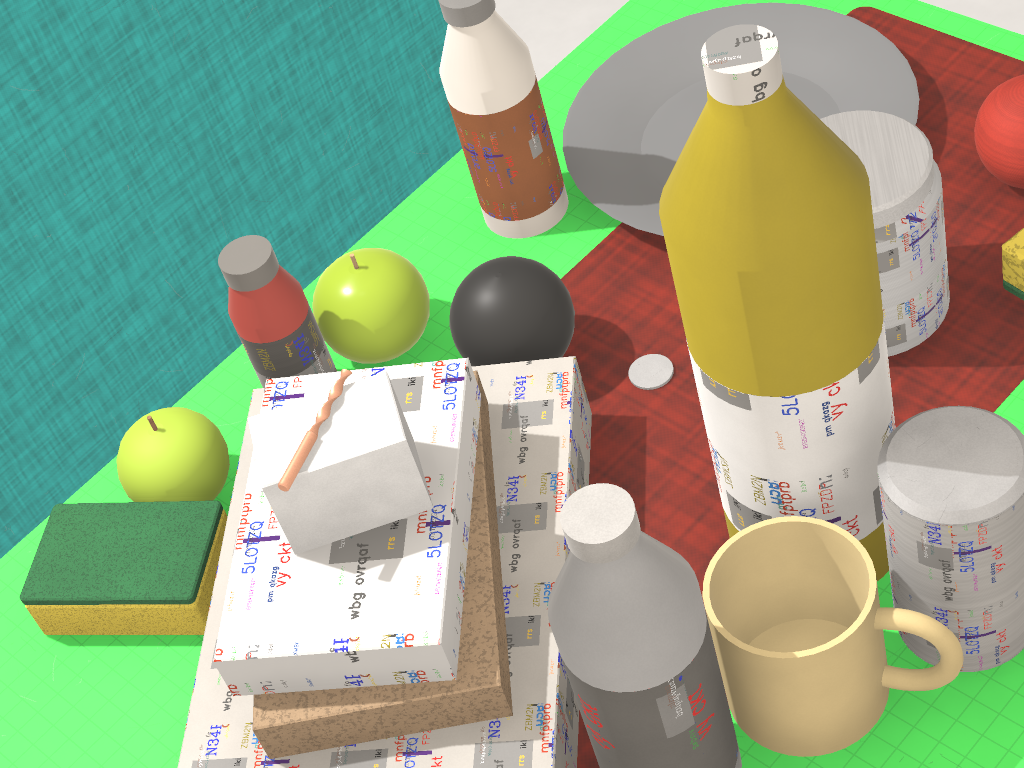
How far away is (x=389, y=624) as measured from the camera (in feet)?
2.790

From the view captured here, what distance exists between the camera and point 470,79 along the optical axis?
42.22 inches

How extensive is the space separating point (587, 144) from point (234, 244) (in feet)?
0.839

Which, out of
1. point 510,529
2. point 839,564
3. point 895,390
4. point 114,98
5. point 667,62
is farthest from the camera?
point 114,98

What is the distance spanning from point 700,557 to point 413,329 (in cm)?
22.4

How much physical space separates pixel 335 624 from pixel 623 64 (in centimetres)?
50.1

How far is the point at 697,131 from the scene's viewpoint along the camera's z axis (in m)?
0.770

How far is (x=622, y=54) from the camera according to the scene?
1.223 m

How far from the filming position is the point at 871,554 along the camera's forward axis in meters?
0.920

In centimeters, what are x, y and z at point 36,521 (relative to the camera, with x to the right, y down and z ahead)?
(-37.4, 10.8, 150.0)

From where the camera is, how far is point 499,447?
98.3cm

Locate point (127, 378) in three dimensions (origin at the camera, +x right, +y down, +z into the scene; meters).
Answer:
(-0.304, -0.004, 1.510)

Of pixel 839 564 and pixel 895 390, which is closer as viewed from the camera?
pixel 839 564

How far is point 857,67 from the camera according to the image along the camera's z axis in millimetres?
1177

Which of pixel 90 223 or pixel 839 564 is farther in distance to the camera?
pixel 90 223

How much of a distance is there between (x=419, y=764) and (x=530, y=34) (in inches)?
77.07

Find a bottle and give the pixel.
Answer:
(780,299)

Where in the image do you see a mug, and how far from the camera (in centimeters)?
(805, 608), 92.1 centimeters

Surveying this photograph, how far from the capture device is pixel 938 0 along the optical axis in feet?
8.406
